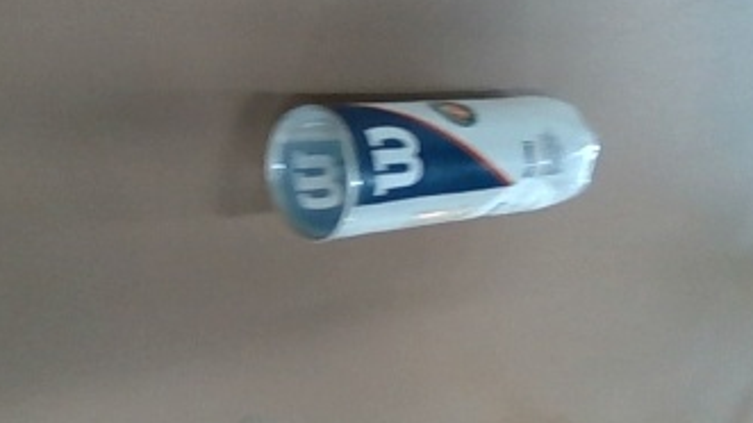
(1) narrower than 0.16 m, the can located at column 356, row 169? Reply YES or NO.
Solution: YES.
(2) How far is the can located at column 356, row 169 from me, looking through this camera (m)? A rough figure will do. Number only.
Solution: 0.46
